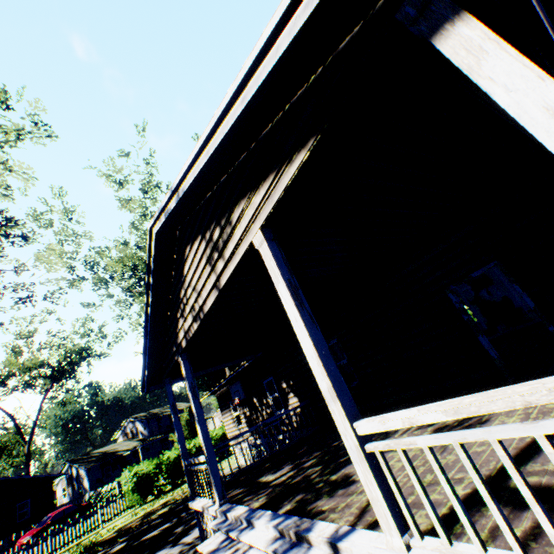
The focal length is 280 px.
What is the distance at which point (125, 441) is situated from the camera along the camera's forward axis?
48906mm

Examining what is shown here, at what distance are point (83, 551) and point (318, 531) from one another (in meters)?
16.3

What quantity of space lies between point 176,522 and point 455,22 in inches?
598

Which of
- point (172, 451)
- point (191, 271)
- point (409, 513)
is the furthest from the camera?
point (172, 451)

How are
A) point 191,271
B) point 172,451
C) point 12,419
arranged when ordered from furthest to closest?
point 12,419
point 172,451
point 191,271

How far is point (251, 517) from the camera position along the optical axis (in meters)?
4.55

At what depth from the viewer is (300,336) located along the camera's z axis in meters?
3.14

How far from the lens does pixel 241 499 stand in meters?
6.06

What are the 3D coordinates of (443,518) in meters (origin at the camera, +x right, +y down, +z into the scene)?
(1.59, 2.30, 2.64)

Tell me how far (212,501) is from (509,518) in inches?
247

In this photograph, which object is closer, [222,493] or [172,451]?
[222,493]

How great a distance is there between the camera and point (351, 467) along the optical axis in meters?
5.01

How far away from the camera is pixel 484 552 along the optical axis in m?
1.90

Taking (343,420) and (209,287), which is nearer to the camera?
(343,420)

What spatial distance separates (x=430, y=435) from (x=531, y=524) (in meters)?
1.03

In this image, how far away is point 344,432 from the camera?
2.74 metres

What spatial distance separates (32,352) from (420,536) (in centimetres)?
5610

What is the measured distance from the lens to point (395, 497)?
98.7 inches

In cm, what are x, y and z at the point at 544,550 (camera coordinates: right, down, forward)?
(182, 187, 189)

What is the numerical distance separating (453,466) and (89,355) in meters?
60.4

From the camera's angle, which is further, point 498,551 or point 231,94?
point 231,94

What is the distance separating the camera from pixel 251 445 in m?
15.7

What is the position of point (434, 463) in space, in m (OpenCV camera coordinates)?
(1.20, 1.42, 2.11)
